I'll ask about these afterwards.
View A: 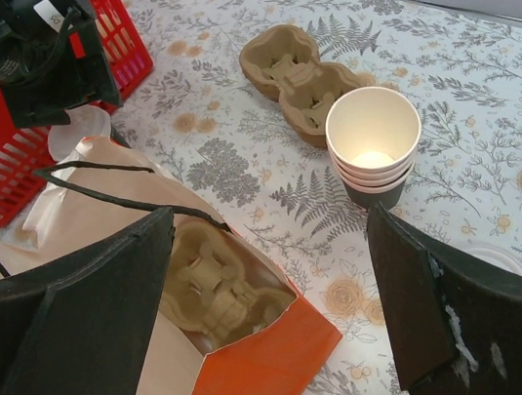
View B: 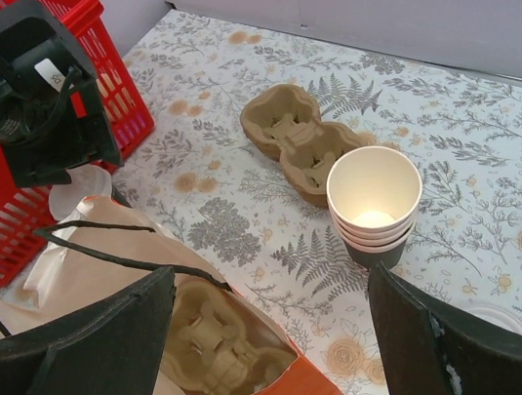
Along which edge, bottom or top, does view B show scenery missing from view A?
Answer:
Top
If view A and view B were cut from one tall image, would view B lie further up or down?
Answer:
Up
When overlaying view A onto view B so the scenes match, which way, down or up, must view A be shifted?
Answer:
Down
